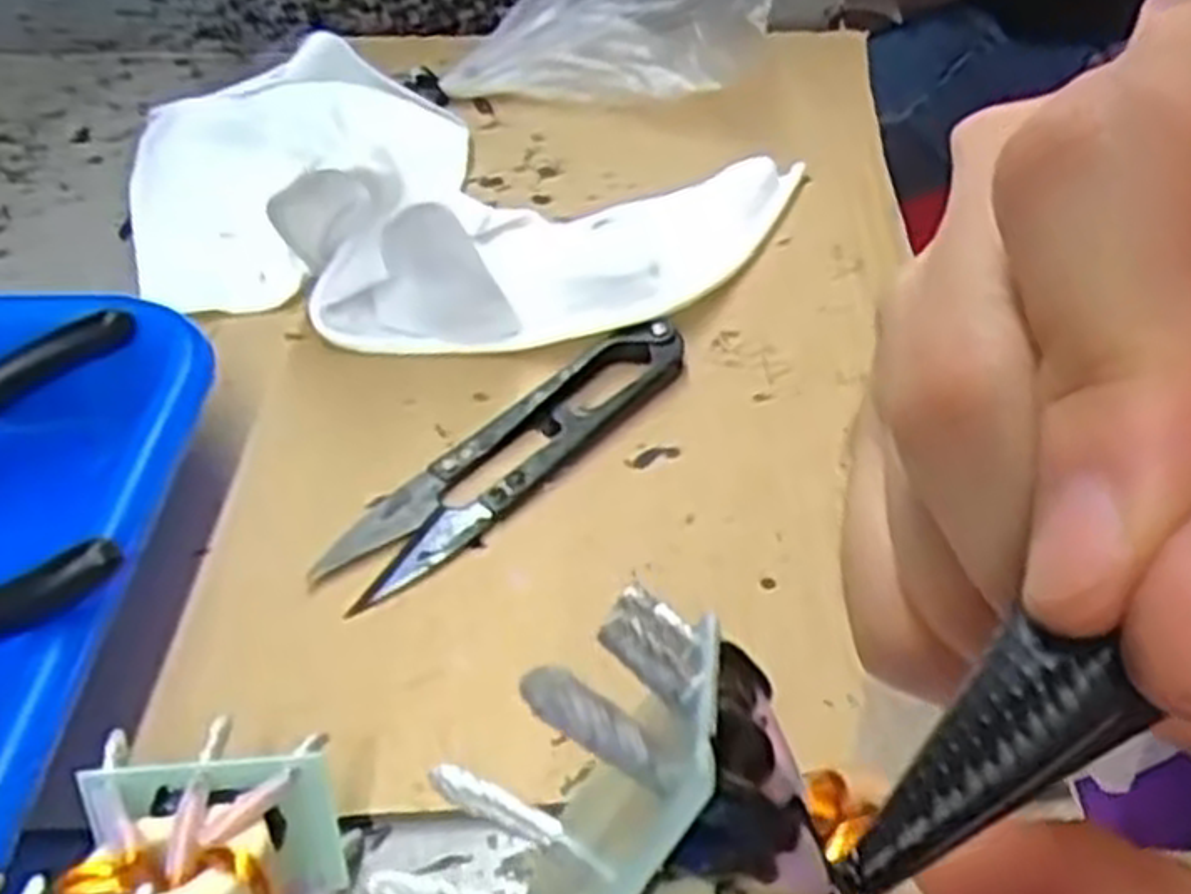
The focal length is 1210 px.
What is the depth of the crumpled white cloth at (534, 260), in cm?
32.1
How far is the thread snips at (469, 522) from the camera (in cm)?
28.1
